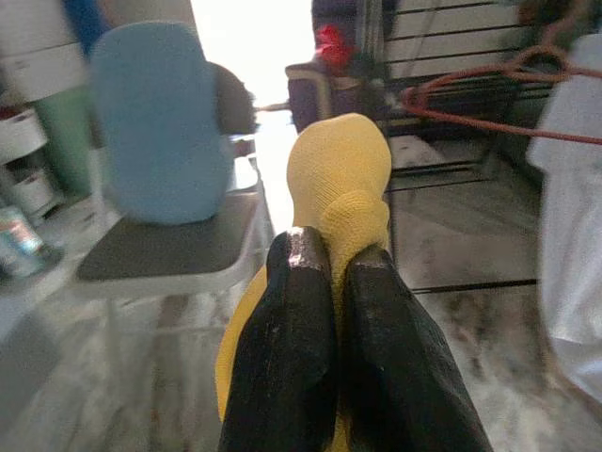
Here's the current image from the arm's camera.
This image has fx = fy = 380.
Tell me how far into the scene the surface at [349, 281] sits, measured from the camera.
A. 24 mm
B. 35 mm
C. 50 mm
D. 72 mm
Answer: D
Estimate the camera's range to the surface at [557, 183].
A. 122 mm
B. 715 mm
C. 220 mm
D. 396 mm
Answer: B
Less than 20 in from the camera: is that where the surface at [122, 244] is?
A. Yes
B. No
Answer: B
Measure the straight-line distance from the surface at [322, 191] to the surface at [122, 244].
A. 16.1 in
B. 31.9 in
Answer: B
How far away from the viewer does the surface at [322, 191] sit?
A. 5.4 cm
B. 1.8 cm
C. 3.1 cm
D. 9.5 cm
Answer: D
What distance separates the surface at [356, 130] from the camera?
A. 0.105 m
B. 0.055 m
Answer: A
